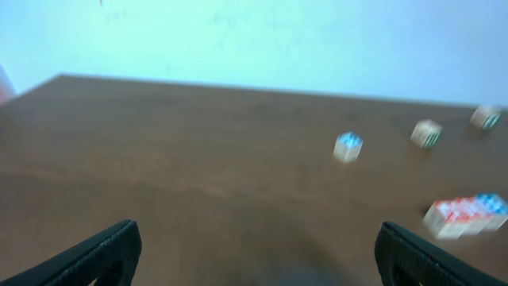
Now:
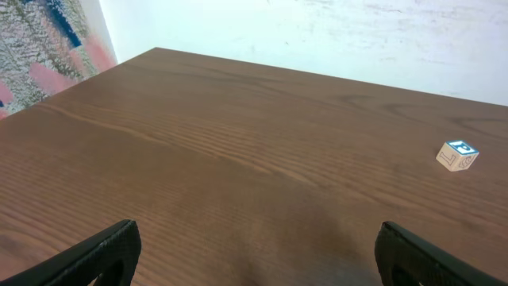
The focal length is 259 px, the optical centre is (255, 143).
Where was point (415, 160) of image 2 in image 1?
[315, 155]
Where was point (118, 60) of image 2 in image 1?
[16, 89]
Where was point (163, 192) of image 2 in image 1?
[77, 228]
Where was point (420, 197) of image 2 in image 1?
[318, 188]
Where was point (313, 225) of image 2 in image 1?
[227, 230]
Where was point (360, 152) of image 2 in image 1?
[269, 156]
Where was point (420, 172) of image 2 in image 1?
[318, 166]
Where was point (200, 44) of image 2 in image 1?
[112, 67]
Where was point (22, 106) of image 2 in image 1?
out of view
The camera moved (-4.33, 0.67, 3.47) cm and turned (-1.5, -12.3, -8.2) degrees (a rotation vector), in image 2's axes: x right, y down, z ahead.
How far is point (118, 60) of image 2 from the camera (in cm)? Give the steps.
Same point in image 1: (16, 89)
Lens distortion: small
With the camera's turn undone = (16, 89) rotated by (1.5, 12.3, 8.2) degrees = (110, 65)
Shift in x = 110 − 118 = -8 px, too small to triangulate
Depth ≈ 86.0 cm
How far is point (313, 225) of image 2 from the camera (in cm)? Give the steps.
Same point in image 1: (227, 230)
Lens distortion: small
With the camera's turn undone = (227, 230) rotated by (1.5, 12.3, 8.2) degrees = (271, 221)
Shift in x = 271 − 313 = -42 px
Pixels from centre = 271 − 255 = 16 px
Depth = (focal length × move right − pixels from centre × move ahead) / shift = (259 × (-4.33) − 16 × 3.47) / (-42) = (-1121.47 − 55.52) / (-42) = -1176.99 / (-42) = 28.0 cm
